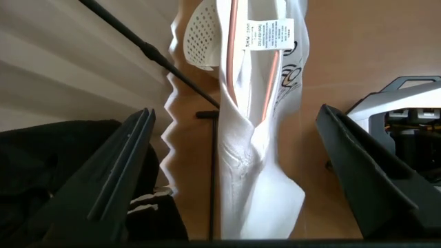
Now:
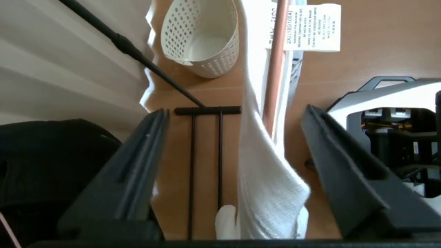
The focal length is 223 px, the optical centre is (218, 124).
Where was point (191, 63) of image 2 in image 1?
[212, 68]
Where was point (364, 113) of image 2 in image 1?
[388, 114]
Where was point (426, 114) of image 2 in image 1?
out of view
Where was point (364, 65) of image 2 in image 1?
[388, 66]
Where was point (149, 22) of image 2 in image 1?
[173, 31]
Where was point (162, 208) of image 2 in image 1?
[184, 208]
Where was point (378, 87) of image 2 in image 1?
[403, 88]
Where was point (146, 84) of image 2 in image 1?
[170, 89]
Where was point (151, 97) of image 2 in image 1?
[174, 102]
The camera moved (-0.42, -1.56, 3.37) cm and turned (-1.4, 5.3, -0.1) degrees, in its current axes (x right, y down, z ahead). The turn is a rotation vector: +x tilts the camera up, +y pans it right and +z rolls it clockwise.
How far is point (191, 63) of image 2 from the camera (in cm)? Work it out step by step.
Same point in image 1: (212, 68)
Lens distortion: small
Without the rotation = (212, 68) rotated by (1.4, -5.3, 0.1) degrees = (191, 62)
Shift in y = 62 - 63 = -1 px, too small to triangulate
Depth ≈ 108.6 cm
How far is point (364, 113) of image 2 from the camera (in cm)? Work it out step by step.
Same point in image 1: (388, 114)
Lens distortion: small
Without the rotation = (388, 114) rotated by (1.4, -5.3, 0.1) degrees = (358, 110)
Shift in x = 358 - 364 = -6 px, too small to triangulate
Depth ≈ 95.2 cm
